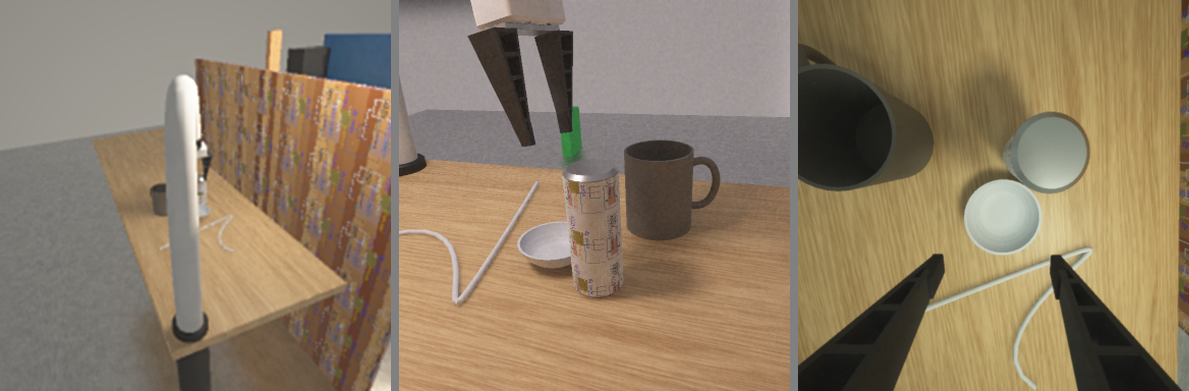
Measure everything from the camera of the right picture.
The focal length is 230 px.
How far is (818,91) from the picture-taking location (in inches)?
7.76

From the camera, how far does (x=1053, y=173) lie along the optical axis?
0.148 metres

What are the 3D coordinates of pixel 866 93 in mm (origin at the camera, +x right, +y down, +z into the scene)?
(-114, -93, 227)

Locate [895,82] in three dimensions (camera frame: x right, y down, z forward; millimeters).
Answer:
(-104, -124, 268)

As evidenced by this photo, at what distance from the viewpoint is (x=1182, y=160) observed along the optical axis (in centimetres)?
59.4

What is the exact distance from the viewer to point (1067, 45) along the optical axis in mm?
259

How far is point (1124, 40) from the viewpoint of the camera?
0.257 metres

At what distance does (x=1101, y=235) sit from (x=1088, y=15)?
259 mm

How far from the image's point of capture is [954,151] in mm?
279

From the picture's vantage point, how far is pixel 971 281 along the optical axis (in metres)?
0.304

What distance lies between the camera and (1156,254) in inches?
11.65

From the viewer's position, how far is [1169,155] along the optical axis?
0.905ft

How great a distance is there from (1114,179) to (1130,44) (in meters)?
0.157

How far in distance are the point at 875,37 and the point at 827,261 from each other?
0.259 m

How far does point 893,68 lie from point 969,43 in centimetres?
8.7

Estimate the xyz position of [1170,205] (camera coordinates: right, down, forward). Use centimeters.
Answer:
(23.4, 1.4, 28.6)
